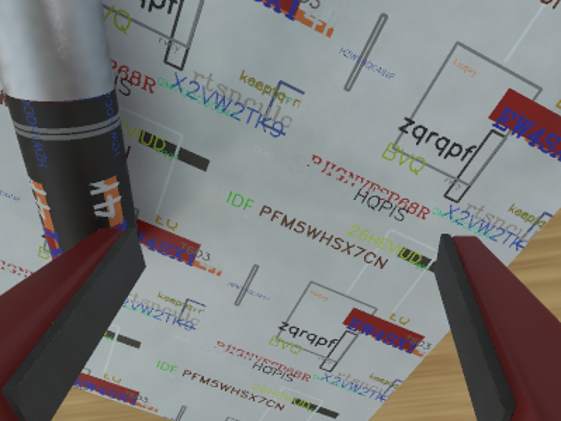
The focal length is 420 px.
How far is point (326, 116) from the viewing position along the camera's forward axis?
89 mm

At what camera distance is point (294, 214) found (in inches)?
4.04

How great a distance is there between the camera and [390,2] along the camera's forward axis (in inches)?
2.99

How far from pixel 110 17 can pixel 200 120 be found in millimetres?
25

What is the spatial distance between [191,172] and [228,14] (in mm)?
36

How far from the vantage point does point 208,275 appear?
0.116 metres

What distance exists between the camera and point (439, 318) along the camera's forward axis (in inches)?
4.44

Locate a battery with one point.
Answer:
[56,86]

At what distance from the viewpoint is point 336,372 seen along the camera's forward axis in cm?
12.9

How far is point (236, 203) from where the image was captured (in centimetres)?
10.3

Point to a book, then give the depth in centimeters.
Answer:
(290, 149), 9.4 centimeters

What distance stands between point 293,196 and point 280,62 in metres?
0.031

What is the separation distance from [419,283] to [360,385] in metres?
0.044

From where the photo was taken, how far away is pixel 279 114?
9.0 centimetres

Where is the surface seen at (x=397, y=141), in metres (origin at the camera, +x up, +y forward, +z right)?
(0.015, 0.089, 0.025)

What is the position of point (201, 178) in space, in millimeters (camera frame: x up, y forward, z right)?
(8, 101, -18)
